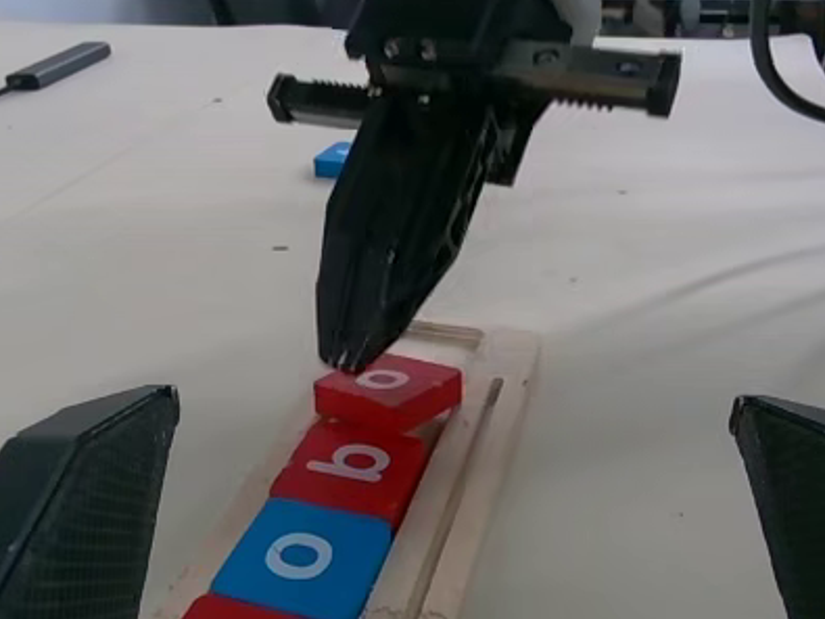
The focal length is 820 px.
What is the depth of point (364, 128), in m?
0.213
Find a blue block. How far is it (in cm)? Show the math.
Pixel: (308, 561)
Edge pixels: (242, 538), (375, 581)
Span in the image = √((375 − 242)² + (581 − 538)²) = 140 px
Physical span ≈ 3.4 cm
Distance = focal length × physical span / span in the image = 820 × 3.4 / 140 = 19.9 cm
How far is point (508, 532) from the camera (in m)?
0.213
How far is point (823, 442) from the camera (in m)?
0.083
